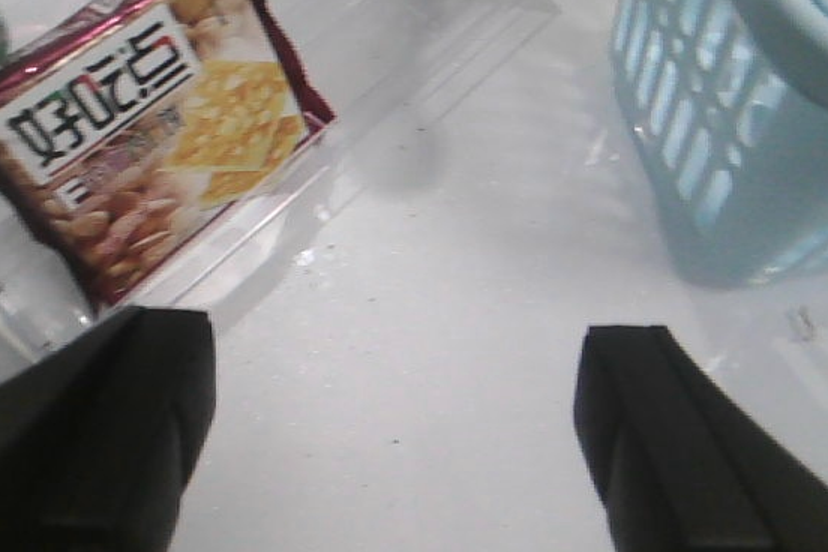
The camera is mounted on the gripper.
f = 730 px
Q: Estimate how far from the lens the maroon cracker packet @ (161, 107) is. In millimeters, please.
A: In this image, the depth of the maroon cracker packet @ (161, 107) is roughly 311mm.
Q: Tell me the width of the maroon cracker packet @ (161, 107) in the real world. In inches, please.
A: The real-world width of the maroon cracker packet @ (161, 107) is close to 5.4in.
